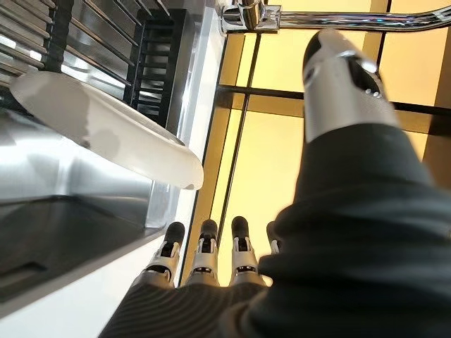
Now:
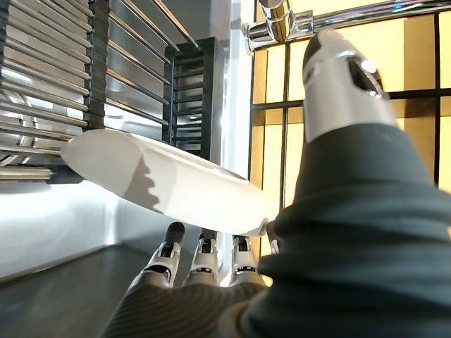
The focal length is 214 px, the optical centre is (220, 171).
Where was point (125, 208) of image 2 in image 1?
[80, 162]
